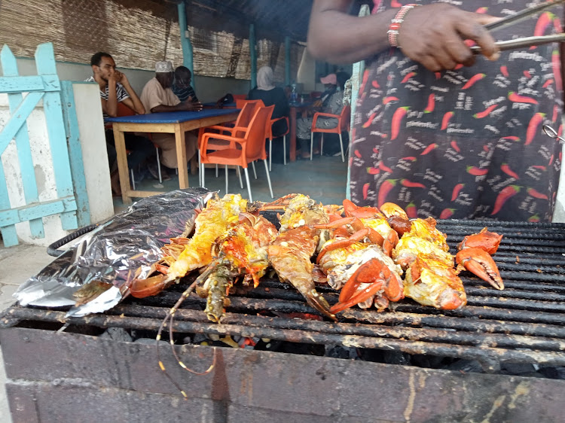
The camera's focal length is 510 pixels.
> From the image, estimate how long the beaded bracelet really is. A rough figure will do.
Probably 0.08 meters.
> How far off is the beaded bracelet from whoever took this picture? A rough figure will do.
Somewhere near 0.89 meters.
